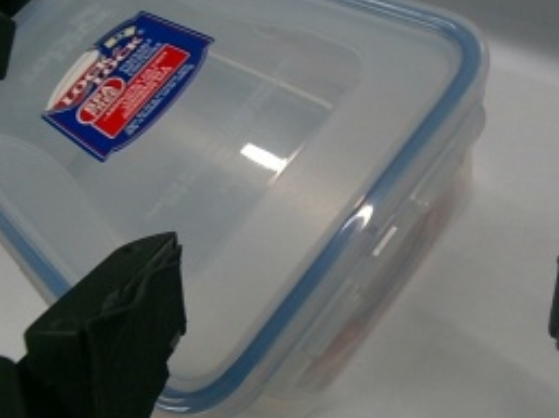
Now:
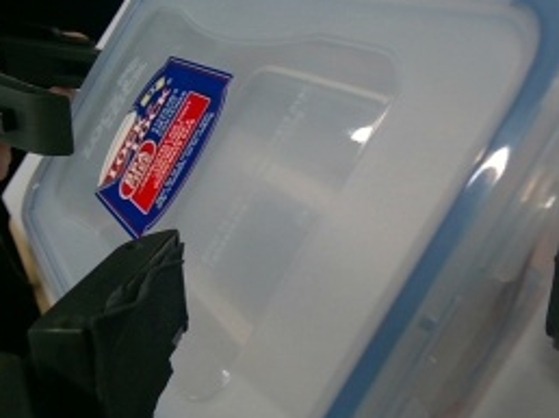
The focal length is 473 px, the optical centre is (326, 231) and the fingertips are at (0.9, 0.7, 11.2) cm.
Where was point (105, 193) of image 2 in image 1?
[56, 117]
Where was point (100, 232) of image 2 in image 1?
[48, 152]
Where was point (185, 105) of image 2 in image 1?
[160, 54]
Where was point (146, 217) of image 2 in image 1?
[112, 141]
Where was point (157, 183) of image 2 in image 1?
[126, 113]
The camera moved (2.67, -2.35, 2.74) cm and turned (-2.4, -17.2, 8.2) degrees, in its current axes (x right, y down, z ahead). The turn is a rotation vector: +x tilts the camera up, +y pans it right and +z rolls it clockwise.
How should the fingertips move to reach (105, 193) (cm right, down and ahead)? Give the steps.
Same point in image 1: (56, 117)
Lens distortion: small
Without the rotation = (56, 117) rotated by (2.4, 17.2, -8.2) degrees = (206, 136)
Parallax in x = 206 − 105 = 101 px
Pixels from centre = 206 − 326 = -120 px
Depth = (focal length × move right − pixels from centre × move ahead) ÷ parallax = (473 × 2.67 − (-120) × 2.74) ÷ 101 = (1262.91 − (-328.8)) ÷ 101 = 1591.71 ÷ 101 = 15.8 cm
Right of the camera = (x − centre x) × depth ÷ focal length = (105 − 326) × 15.8 ÷ 473 = -7.4 cm
Down from the camera = (y − centre y) × depth ÷ focal length = (193 − 231) × 15.8 ÷ 473 = -1.3 cm
Offset = (right, down, depth) − fingertips = (-7.4, -1.3, 15.8) − (0.9, 0.7, 11.2) = (-8.3, -2.0, 4.6) cm
Would closing now pinch that exact spot? no
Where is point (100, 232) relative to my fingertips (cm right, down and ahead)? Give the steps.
Same point in image 1: (48, 152)
Lens distortion: small
Without the rotation = (48, 152) rotated by (2.4, 17.2, -8.2) degrees = (205, 169)
Parallax in x = 205 − 100 = 105 px
Pixels from centre = 205 − 326 = -121 px
Depth = (focal length × move right − pixels from centre × move ahead) ÷ parallax = (473 × 2.67 − (-121) × 2.74) ÷ 105 = (1262.91 − (-331.54)) ÷ 105 = 1594.45 ÷ 105 = 15.2 cm
Right of the camera = (x − centre x) × depth ÷ focal length = (100 − 326) × 15.2 ÷ 473 = -7.3 cm
Down from the camera = (y − centre y) × depth ÷ focal length = (232 − 231) × 15.2 ÷ 473 = 0.0 cm
Offset = (right, down, depth) − fingertips = (-7.3, 0.0, 15.2) − (0.9, 0.7, 11.2) = (-8.2, -0.7, 4.0) cm
Would closing now pinch that exact spot? no
